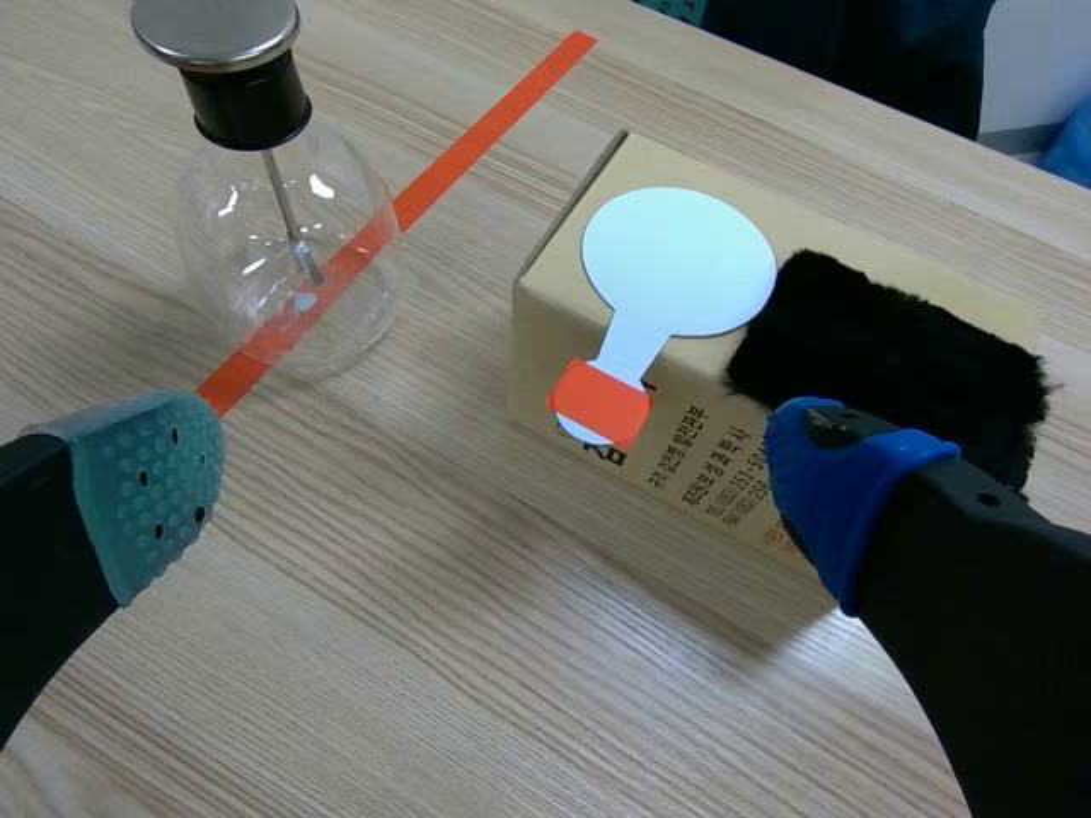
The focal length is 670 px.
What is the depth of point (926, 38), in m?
0.533
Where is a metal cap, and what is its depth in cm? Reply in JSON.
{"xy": [198, 34], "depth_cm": 20.7}
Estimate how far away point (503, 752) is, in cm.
25.7
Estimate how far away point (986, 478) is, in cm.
7.9
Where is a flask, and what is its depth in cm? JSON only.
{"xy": [278, 195], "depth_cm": 24.9}
